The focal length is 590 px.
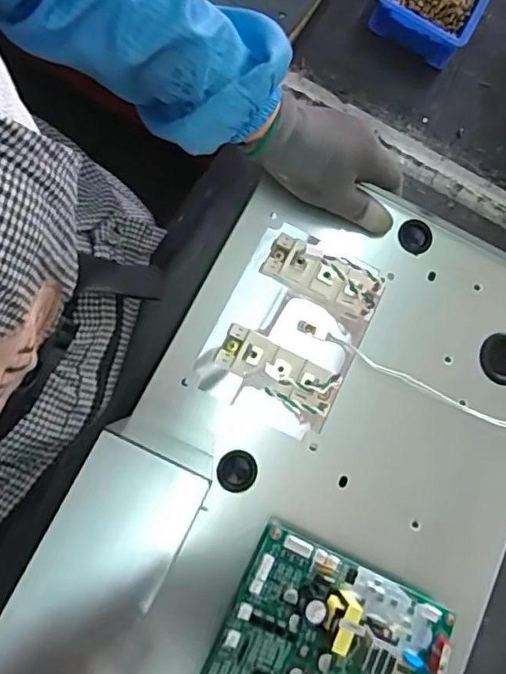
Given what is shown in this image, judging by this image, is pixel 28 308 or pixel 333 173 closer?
pixel 28 308

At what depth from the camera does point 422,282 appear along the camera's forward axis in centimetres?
49.1

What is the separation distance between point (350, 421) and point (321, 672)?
16.7 centimetres

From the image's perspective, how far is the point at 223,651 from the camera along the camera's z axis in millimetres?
442

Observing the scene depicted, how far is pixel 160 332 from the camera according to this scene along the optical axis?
1.705 feet

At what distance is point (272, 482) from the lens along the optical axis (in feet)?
1.56

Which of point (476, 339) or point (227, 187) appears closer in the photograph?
point (476, 339)

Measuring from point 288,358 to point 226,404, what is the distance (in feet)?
0.21

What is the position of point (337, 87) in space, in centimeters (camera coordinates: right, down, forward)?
(8.5, -25.4, 55.8)

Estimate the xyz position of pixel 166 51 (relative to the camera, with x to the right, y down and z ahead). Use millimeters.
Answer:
(-56, -186, 363)

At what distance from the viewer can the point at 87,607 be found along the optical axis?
1.190 feet

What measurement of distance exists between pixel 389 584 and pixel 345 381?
0.15m

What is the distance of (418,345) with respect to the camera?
19.17 inches

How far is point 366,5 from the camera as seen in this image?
1.848 ft

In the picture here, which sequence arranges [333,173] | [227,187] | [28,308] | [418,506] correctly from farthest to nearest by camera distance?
[227,187] → [418,506] → [333,173] → [28,308]

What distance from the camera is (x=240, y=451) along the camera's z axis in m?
0.47

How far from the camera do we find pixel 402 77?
0.56 m

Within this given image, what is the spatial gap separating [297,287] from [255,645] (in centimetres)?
25.0

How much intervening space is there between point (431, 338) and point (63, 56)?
0.35 metres

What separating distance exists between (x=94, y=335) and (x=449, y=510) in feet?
0.99

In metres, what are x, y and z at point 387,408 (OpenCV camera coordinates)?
(0.110, 0.055, 0.481)

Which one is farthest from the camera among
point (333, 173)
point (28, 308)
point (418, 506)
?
point (418, 506)
